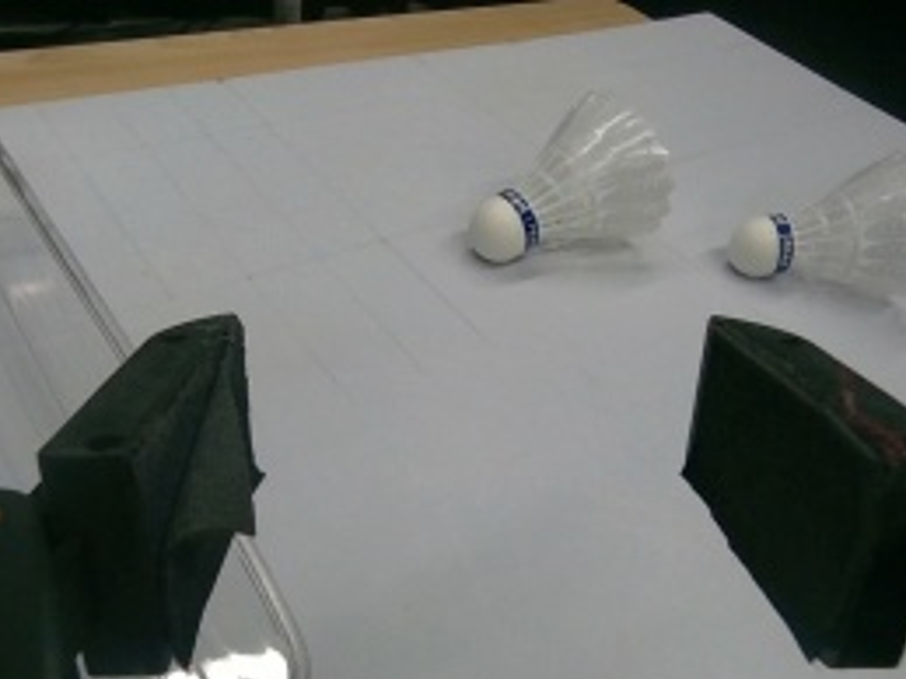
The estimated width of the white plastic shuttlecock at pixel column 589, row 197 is 6.6 cm.
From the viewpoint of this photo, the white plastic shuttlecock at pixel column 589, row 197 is 30.3 cm away.
